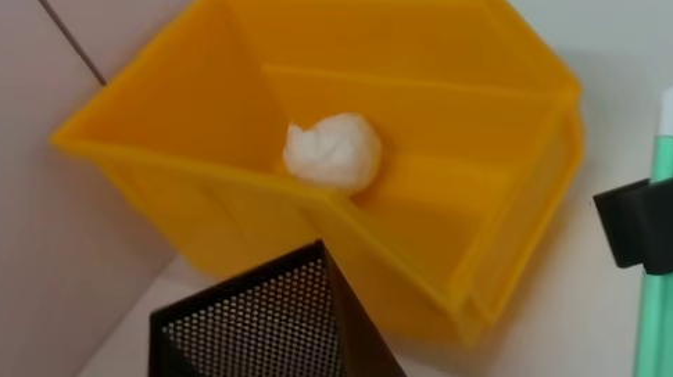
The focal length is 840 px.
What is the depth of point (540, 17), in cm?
57.7
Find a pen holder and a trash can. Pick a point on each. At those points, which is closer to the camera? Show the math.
Pen holder: at (268, 358), depth ≈ 33.6 cm
Trash can: at (450, 205), depth ≈ 47.0 cm
Depths: 33.6 < 47.0
Closer to the camera: pen holder
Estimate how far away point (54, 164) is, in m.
0.444
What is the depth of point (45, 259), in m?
0.444
